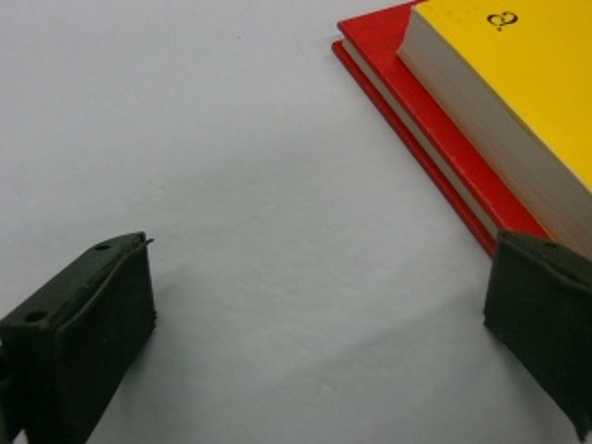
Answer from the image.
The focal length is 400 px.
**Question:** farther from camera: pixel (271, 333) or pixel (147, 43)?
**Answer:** Pixel (147, 43).

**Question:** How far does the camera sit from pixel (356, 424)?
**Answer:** About 3.5 inches.

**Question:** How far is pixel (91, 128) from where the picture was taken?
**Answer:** About 5.0 inches.

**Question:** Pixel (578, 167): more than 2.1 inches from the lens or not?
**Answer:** Yes.

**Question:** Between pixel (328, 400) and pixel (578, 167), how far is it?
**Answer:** About 3.0 inches.

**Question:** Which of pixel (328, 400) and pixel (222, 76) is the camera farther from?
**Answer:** Pixel (222, 76).

